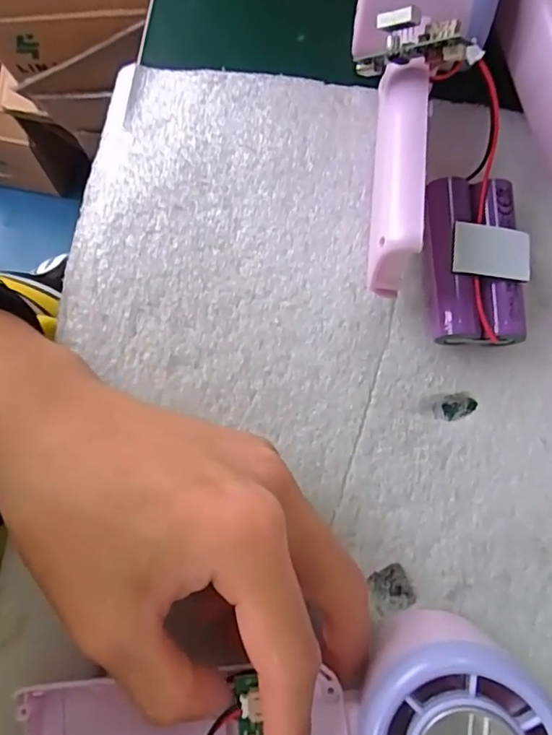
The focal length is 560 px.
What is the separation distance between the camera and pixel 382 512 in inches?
8.46

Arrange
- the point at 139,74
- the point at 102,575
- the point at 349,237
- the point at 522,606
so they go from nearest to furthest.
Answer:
the point at 102,575
the point at 522,606
the point at 349,237
the point at 139,74

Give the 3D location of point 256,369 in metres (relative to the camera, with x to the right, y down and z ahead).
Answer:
(-0.008, 0.001, 0.226)

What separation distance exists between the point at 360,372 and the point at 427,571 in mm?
80

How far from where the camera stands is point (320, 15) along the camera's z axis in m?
0.41

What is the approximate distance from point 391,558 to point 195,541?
0.10 metres

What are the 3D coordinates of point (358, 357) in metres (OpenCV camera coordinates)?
(0.033, -0.004, 0.228)

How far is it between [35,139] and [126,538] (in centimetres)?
87.1

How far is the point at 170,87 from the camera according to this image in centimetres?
26.0

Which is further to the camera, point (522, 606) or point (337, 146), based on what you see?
point (337, 146)

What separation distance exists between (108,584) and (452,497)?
0.13m

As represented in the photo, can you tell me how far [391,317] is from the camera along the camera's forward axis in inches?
9.09

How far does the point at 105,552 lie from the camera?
0.494 feet

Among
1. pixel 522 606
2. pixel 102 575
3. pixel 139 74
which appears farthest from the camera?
pixel 139 74

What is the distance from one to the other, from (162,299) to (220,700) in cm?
14.7

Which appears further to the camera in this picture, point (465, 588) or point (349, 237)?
point (349, 237)

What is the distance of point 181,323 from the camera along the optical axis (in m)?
0.23

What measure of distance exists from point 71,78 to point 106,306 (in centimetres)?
58.2

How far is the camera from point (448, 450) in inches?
8.69

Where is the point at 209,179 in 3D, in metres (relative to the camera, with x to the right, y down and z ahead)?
(-0.029, -0.083, 0.246)

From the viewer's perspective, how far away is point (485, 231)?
0.715 feet

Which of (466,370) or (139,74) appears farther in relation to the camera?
(139,74)

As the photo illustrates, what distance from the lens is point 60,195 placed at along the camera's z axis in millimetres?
1012
